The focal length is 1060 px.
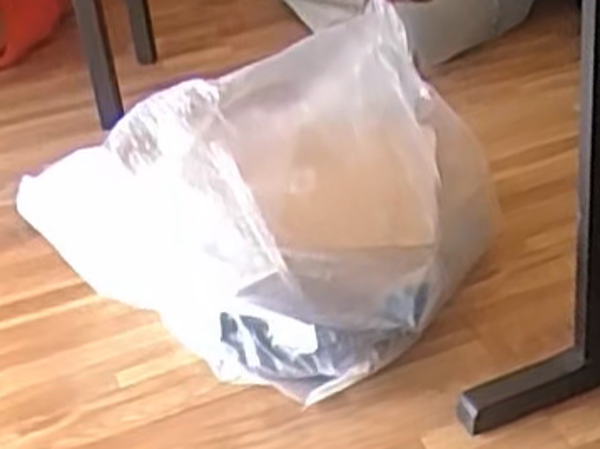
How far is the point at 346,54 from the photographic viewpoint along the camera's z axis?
60.20 inches

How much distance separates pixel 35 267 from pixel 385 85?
0.611 metres

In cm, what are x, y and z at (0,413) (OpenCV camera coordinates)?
(-37.9, 23.8, 141.5)

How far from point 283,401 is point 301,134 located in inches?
17.26

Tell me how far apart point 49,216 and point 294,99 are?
0.393 metres

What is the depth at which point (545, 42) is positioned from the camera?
7.480 feet

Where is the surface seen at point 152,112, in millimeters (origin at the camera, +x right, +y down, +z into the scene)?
(-193, -148, 1408)

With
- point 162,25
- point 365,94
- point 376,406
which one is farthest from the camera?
point 162,25

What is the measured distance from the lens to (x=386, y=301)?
135.9 centimetres

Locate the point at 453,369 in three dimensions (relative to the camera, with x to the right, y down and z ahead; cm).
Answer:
(19.9, 18.7, 138.4)

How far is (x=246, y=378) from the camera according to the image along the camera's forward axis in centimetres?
139.3

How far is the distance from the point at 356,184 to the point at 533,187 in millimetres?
430

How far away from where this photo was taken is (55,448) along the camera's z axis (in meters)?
1.351

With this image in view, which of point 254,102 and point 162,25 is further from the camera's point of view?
point 162,25

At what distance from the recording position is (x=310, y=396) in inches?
53.49

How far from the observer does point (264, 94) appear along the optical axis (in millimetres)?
1610

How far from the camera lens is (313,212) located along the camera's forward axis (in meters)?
1.465

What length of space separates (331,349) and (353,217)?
202mm

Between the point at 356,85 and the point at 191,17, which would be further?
the point at 191,17

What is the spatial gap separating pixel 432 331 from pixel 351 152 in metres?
0.277

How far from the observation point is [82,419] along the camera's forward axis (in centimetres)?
138.8

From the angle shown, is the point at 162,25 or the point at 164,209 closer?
the point at 164,209

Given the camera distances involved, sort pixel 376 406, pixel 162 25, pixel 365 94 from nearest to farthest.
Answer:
1. pixel 376 406
2. pixel 365 94
3. pixel 162 25
